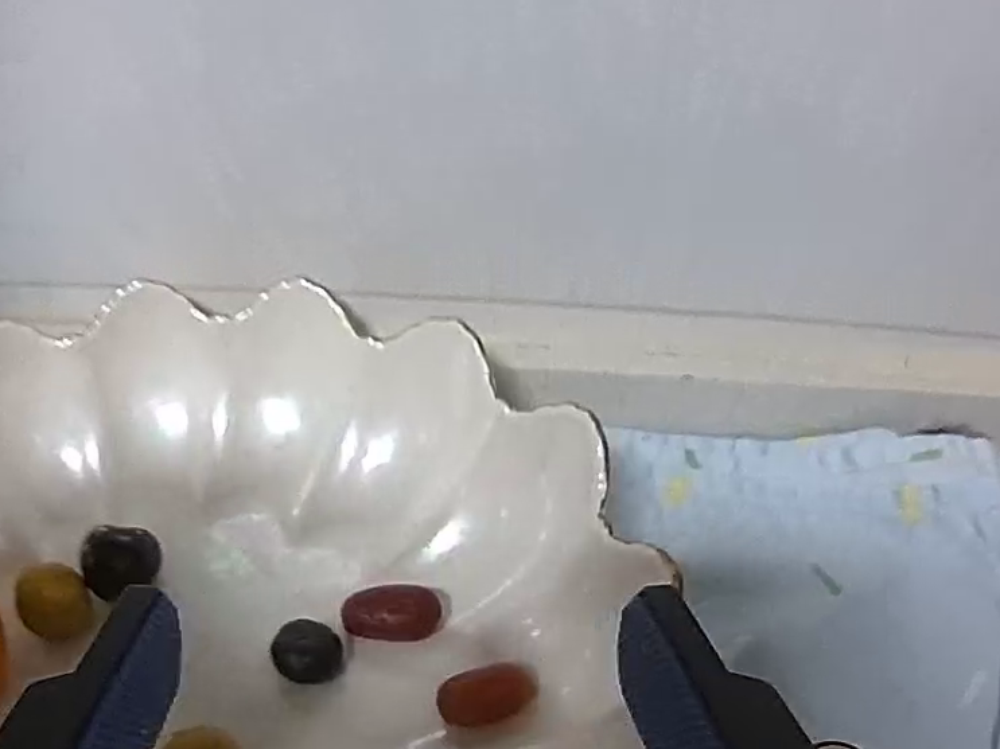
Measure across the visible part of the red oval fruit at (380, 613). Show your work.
Real size ≈ 3.3 cm
Edge pixels: (341, 613), (446, 613)
Size in pixels = 446 − 341 = 105 px
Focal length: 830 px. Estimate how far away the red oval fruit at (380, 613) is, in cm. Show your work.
Depth = focal length × real size ÷ size in pixels = 830 × 3.3 ÷ 105 = 26.1 cm
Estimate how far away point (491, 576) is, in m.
0.25
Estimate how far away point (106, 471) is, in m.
0.30
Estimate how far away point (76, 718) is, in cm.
8.4
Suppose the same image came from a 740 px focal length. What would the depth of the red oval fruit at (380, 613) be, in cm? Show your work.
Depth = focal length × real size ÷ size in pixels = 740 × 3.3 ÷ 105 = 23.3 cm
